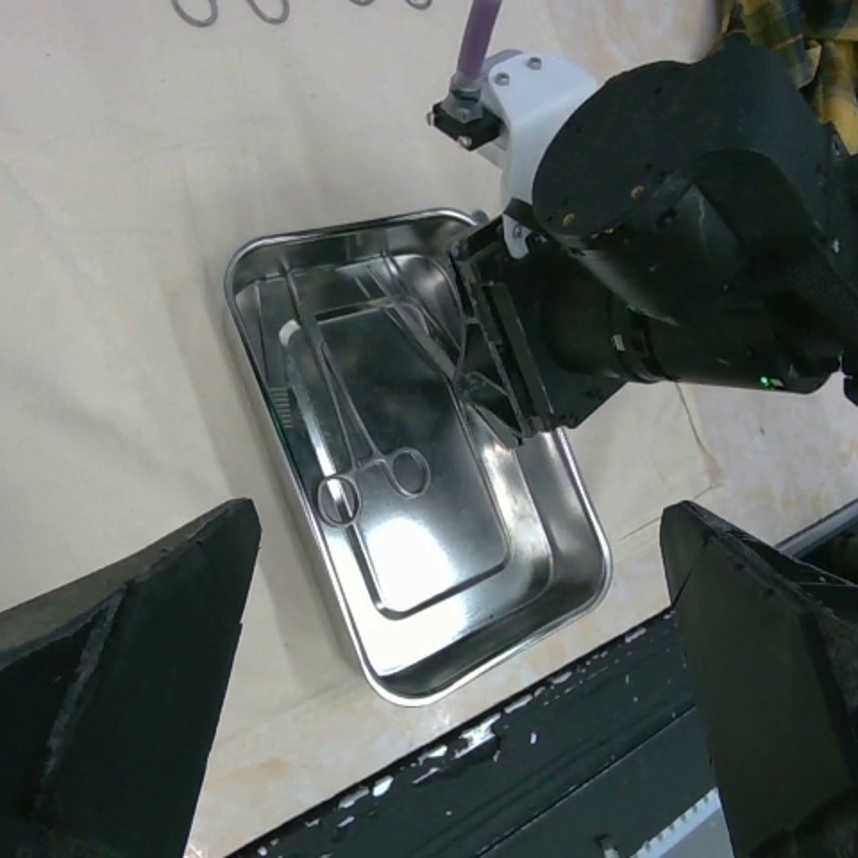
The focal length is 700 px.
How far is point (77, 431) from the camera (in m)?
0.321
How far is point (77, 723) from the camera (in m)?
0.081
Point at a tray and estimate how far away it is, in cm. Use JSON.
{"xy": [456, 555], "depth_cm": 40.0}
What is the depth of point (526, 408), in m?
0.327
